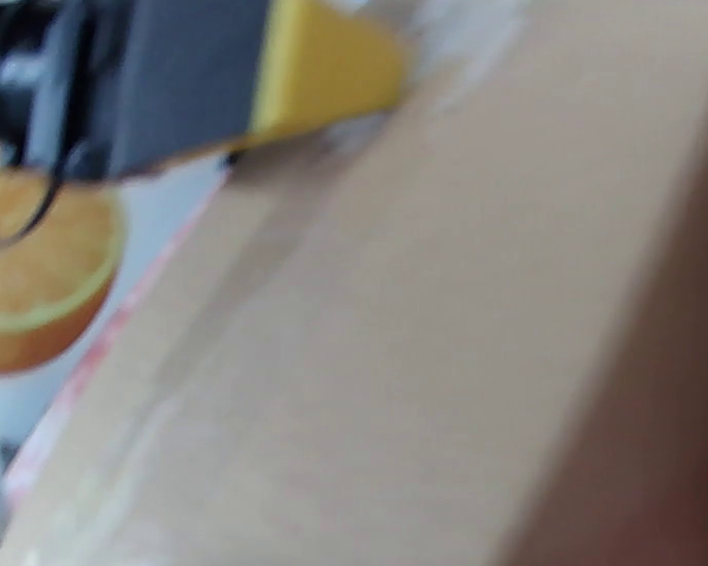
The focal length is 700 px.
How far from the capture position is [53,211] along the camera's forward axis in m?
0.655

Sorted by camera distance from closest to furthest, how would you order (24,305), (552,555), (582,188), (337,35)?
1. (552,555)
2. (582,188)
3. (337,35)
4. (24,305)

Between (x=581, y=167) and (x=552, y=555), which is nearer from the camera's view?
(x=552, y=555)

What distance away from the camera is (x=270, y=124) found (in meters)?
0.138

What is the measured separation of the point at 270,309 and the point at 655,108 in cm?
8.4

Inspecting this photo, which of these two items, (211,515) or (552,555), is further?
(211,515)

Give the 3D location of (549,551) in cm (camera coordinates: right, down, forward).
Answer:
(2.8, 3.9, 9.0)

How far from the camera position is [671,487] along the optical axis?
0.413 feet

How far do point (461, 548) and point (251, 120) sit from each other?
0.309ft

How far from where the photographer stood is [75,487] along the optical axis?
0.143m

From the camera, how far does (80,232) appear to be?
26.59 inches

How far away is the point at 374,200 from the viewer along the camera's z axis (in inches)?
5.51

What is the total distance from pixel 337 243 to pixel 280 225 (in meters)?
0.022

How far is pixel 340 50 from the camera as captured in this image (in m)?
0.143

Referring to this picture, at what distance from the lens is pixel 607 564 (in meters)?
0.109

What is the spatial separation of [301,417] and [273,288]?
35 mm

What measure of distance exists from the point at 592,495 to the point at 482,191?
0.058m

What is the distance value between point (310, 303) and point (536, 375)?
5.0 cm

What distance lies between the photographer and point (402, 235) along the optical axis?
128mm

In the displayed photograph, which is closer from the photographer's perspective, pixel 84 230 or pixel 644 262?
pixel 644 262

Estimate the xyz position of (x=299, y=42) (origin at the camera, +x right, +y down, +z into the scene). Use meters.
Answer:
(-0.012, -0.050, 0.136)

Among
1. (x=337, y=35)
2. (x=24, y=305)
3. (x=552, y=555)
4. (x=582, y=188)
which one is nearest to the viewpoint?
(x=552, y=555)

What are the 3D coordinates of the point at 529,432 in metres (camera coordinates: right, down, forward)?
(0.024, 0.020, 0.090)
